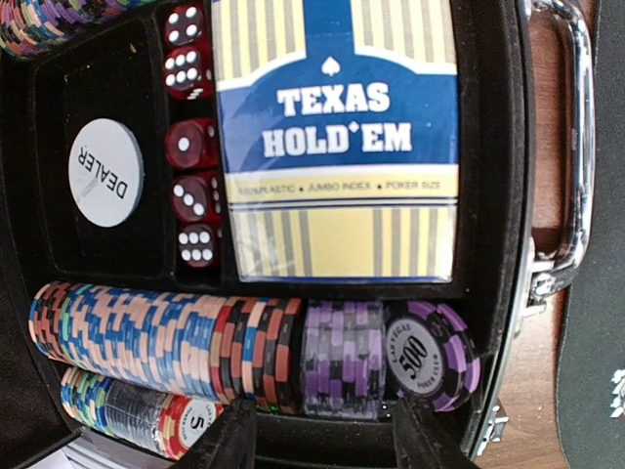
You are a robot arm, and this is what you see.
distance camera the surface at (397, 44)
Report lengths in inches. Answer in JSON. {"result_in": 2.8}
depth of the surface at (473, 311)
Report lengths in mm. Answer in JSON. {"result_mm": 88}
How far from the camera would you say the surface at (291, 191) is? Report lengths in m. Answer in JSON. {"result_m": 0.089}
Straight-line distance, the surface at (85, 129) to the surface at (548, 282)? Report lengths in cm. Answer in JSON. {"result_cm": 18.8}
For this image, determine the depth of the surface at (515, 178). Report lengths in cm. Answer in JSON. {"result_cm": 6.8}
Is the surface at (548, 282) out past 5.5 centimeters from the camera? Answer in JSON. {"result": true}
